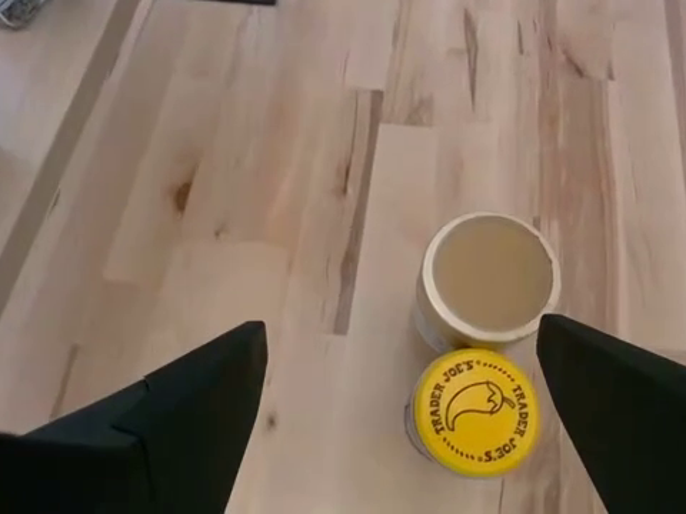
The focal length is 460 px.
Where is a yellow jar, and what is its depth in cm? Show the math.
Location: (475, 409)
Endpoints: (418, 383), (535, 441)
Apparent size = √((535 - 418)² + (441 - 383)²) = 131 px
Real size ≈ 4.9 cm
Depth = focal length × real size / apparent size = 460 × 4.9 / 131 = 17.2 cm
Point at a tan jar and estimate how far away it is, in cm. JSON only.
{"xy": [486, 279], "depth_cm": 19.7}
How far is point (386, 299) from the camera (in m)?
0.309
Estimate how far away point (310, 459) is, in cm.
27.6
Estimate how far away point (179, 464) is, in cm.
6.7
